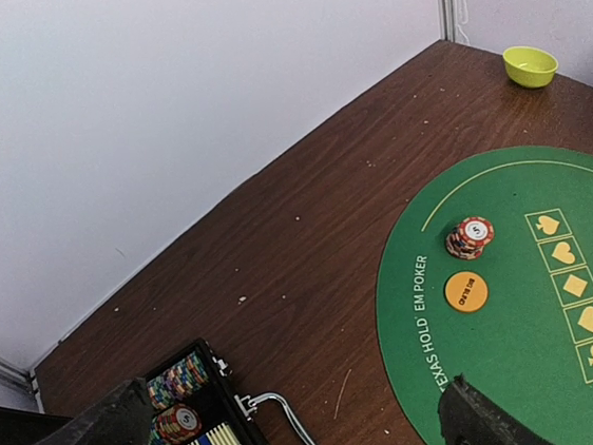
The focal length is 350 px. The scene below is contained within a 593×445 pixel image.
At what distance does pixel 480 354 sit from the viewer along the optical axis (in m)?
0.31

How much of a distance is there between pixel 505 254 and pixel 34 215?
23.82 inches

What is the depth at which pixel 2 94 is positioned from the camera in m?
0.30

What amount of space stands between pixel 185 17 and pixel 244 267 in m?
0.35

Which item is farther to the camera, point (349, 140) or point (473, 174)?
point (349, 140)

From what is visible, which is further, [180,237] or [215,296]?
[180,237]

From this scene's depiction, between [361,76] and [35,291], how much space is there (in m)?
0.69

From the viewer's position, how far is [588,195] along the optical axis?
0.38 meters

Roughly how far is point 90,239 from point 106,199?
0.222 ft

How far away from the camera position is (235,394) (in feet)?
1.10

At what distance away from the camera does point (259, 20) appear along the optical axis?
472 millimetres

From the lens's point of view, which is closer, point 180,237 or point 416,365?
point 416,365

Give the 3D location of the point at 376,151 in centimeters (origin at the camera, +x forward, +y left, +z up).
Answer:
(54.7, -12.7, 11.3)

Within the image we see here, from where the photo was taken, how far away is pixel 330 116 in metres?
0.65

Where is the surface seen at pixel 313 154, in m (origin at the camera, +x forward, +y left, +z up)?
(0.583, -0.029, 0.113)

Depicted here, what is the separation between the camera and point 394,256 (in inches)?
16.43

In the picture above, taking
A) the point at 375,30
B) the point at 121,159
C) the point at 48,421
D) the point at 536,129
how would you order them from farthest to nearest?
the point at 375,30, the point at 536,129, the point at 121,159, the point at 48,421

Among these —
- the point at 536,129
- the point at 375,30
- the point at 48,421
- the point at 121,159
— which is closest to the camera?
the point at 48,421

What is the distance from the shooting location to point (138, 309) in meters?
0.47

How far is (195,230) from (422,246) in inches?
13.34

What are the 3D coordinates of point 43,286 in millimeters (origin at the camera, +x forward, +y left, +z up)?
(437, 381, -97)

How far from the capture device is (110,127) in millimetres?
413

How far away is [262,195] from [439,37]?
624 millimetres
